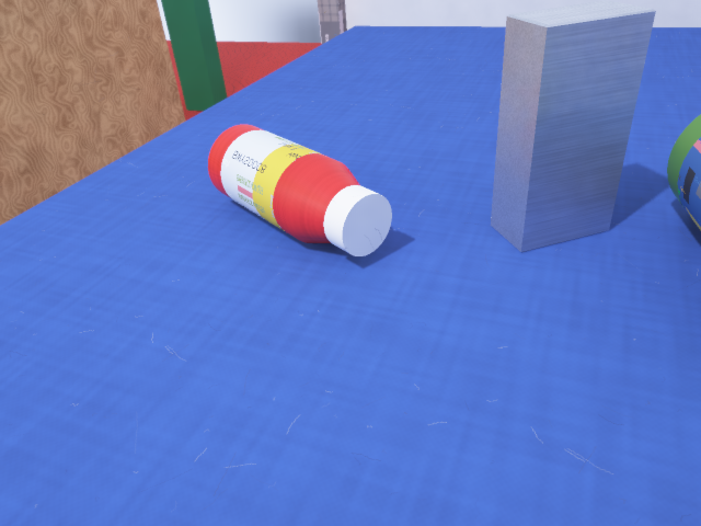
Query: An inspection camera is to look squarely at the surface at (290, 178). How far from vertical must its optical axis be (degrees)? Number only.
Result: 39
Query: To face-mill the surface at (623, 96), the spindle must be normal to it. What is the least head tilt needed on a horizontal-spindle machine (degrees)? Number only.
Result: 0
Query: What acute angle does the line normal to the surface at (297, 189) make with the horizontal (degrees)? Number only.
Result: 40
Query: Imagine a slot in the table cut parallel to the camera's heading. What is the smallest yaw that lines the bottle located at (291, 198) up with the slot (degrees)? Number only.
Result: 38
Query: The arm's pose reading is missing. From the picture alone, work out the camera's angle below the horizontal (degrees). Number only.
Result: 33
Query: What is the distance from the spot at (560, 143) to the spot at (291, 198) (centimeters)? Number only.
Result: 12
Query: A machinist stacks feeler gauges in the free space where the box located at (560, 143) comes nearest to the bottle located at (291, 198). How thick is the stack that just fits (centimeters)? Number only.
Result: 5
